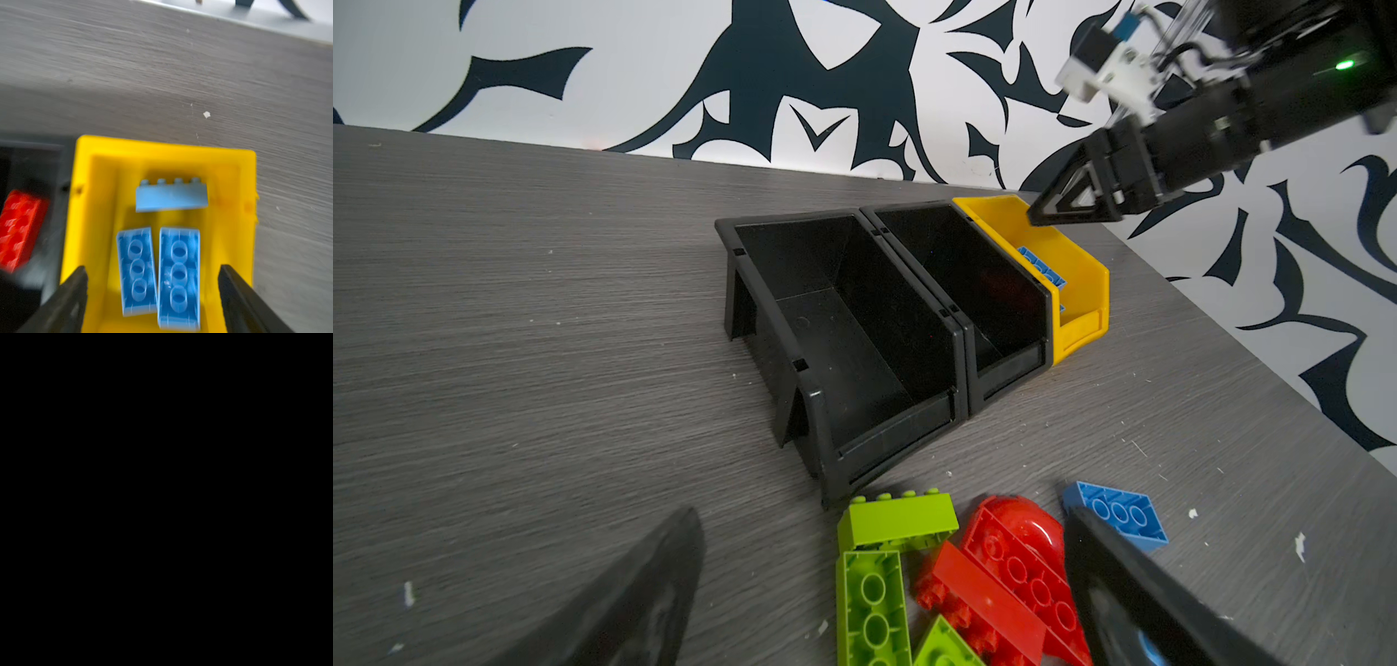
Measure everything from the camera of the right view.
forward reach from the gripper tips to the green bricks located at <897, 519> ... 7.7 cm
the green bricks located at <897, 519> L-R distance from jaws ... 1.2 cm right
